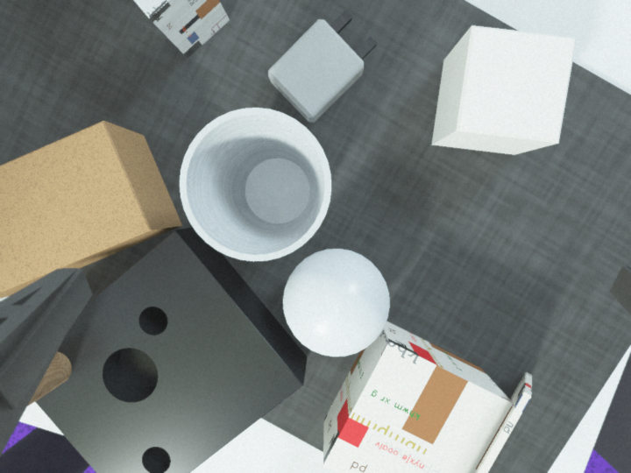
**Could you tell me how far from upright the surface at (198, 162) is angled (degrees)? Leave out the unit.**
7

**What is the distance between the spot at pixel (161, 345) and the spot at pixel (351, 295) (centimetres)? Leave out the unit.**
11.6

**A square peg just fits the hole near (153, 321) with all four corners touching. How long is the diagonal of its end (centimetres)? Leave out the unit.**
1.7

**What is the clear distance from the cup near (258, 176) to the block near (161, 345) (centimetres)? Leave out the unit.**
2.7

